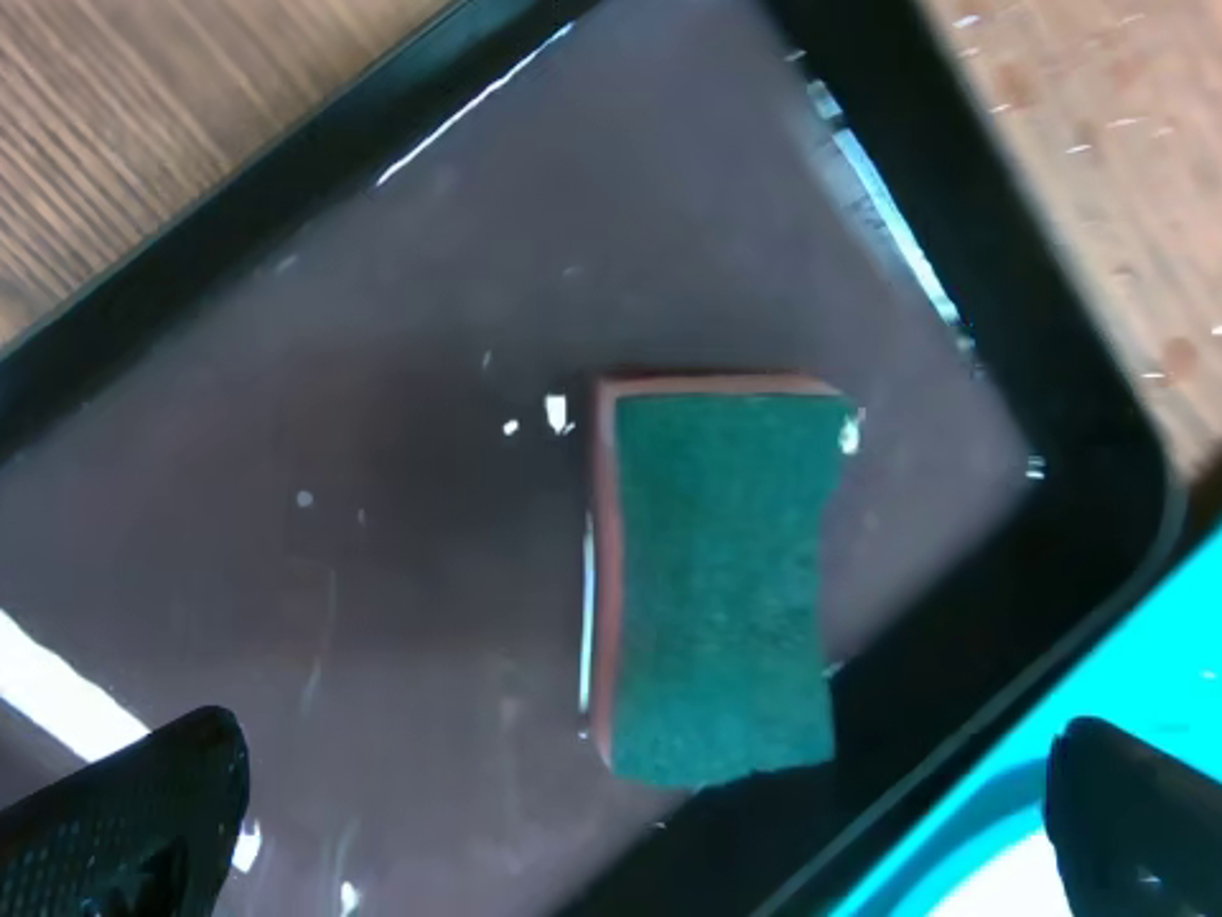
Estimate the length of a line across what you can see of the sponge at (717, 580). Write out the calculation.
Physical size ≈ 5.4 cm
Edges: (592, 575), (819, 585)
Size in pixels = √((819 − 592)² + (585 − 575)²) = 227 px
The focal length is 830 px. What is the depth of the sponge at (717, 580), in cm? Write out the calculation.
Distance from the camera = focal length × physical size ÷ size in pixels = 830 × 5.4 ÷ 227 = 19.7 cm
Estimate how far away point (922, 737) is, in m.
0.197
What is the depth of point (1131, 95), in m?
0.221
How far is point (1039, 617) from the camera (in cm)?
20.4
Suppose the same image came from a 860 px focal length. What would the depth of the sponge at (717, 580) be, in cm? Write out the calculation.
Distance from the camera = focal length × physical size ÷ size in pixels = 860 × 5.4 ÷ 227 = 20.5 cm
